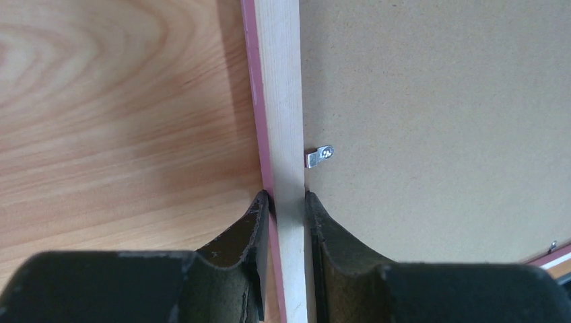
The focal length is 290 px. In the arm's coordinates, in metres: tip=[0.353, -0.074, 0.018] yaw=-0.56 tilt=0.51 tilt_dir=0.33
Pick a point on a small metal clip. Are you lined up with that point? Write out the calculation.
Small metal clip: pixel (314, 157)
Where the gripper would land: (288, 198)
Gap right in the image ≈ 0.014 m
Gap up in the image ≈ 0.018 m
Image right, in the arm's axes = (cos(yaw), sin(yaw)) = (cos(-0.56), sin(-0.56)) = (0.847, -0.531)
Image up, in the arm's axes = (-sin(yaw), cos(yaw)) = (0.531, 0.847)
Move = gap right × image right + gap up × image up = 0.014 × (0.847, -0.531) + 0.018 × (0.531, 0.847) = (0.021, 0.008) m
Target = tip + move = (0.353, -0.074) + (0.021, 0.008) = (0.374, -0.066) m
Distance to move = √(0.021² + 0.008²) = 0.022 m
Lined up (within 0.02 m)? 0.022 ≥ 0.02, so no
